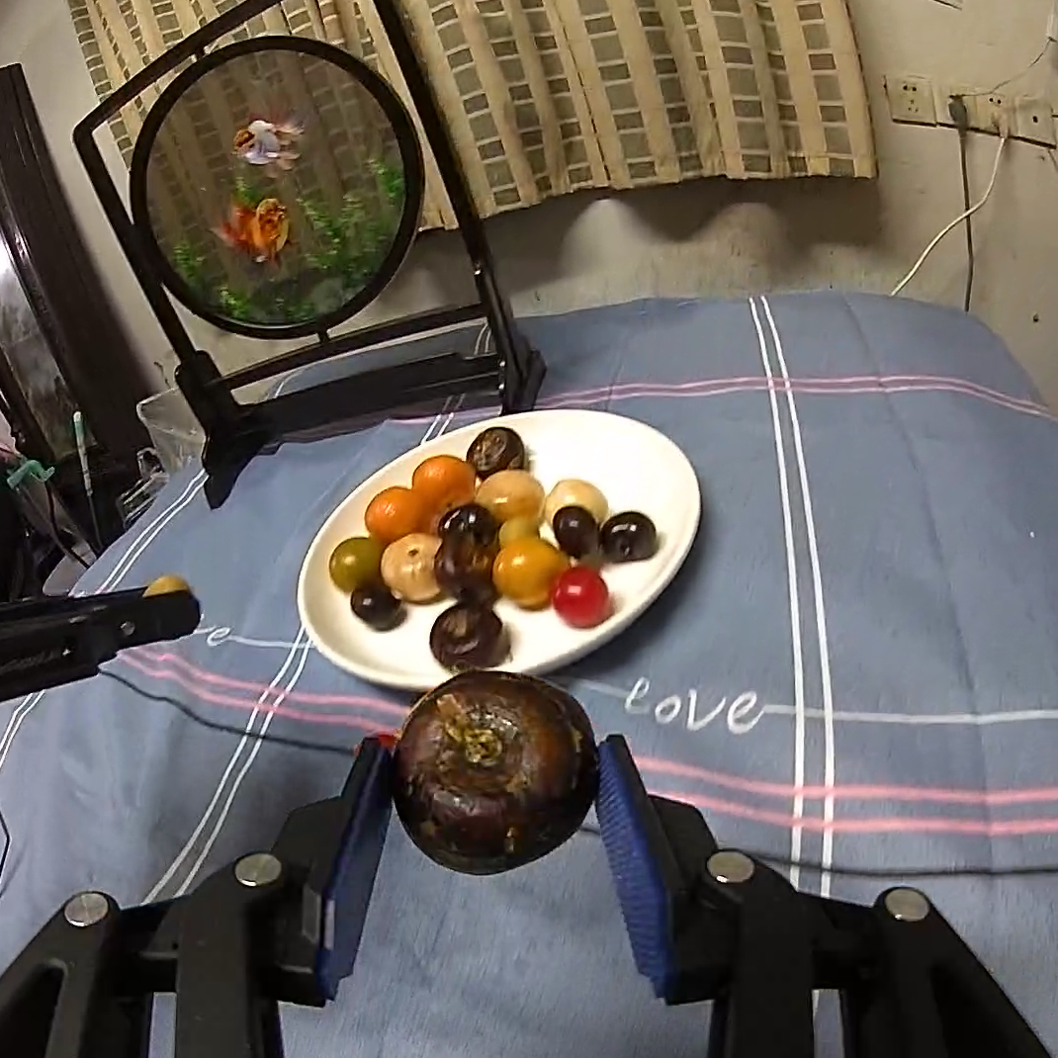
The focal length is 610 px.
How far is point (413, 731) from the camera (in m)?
0.12
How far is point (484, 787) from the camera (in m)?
0.11
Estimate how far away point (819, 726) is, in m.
0.24
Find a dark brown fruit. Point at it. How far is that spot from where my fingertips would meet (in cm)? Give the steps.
Where the fingertips would meet: at (502, 766), depth ~ 12.9 cm
Dark brown fruit: at (496, 785), depth ~ 10.9 cm
Forward = object depth - fingertip depth = 10.9 - 12.9 = -2.0 cm
Right of the fingertips ~ -0.1 cm
Down from the fingertips ~ -0.2 cm
Distance = sqrt(forward**2 + right**2 + down**2) = sqrt((-2.0)**2 + (-0.1)**2 + (-0.2)**2) = 2.0 cm
